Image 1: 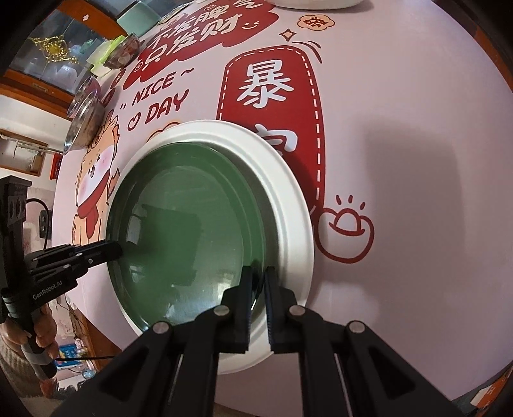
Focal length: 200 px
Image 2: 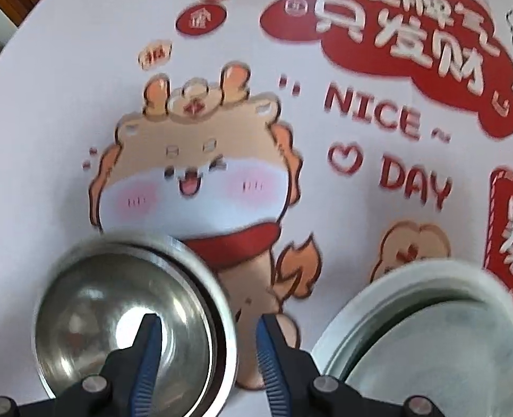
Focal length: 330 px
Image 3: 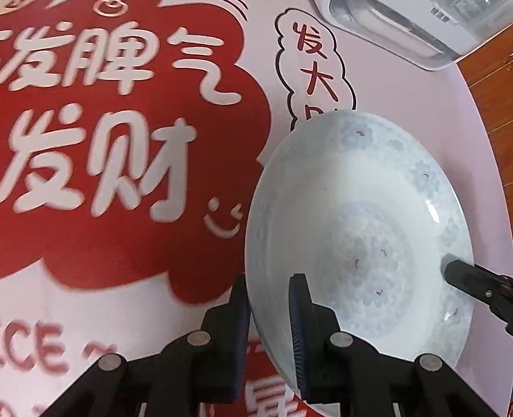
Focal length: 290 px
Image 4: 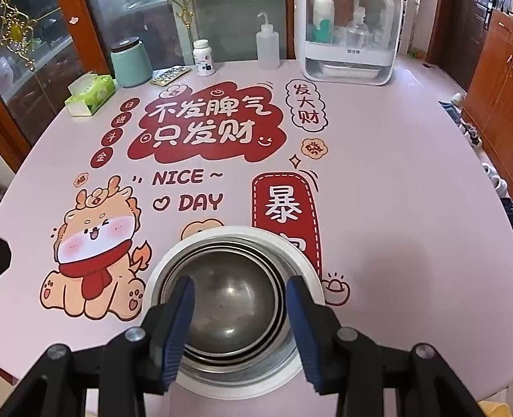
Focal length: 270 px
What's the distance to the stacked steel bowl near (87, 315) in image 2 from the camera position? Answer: 18.8 centimeters or so.
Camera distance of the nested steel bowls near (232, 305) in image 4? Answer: About 25.6 centimeters from the camera.
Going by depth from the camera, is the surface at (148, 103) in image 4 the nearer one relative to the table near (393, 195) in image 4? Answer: No
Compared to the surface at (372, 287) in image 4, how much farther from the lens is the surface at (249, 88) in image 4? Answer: Close to 29.7 centimeters.
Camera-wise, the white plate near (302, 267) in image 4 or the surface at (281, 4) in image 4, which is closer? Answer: Going with the white plate near (302, 267) in image 4.
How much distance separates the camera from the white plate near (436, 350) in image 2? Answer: That's 20.2 centimeters.
